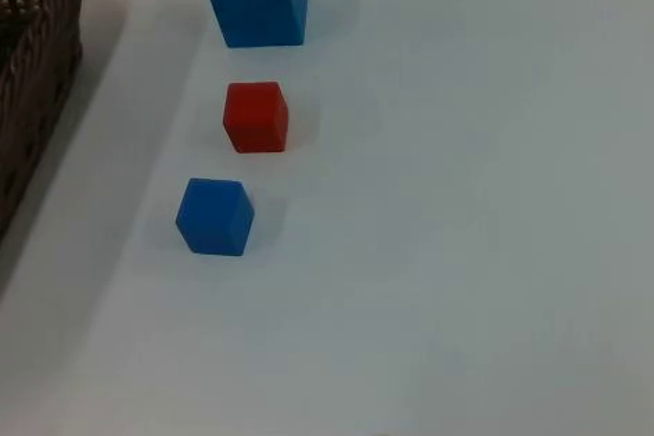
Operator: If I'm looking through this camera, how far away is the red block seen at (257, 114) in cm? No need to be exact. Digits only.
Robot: 48
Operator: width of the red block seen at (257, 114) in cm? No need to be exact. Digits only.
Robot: 4
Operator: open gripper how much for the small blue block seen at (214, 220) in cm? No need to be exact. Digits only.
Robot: 4
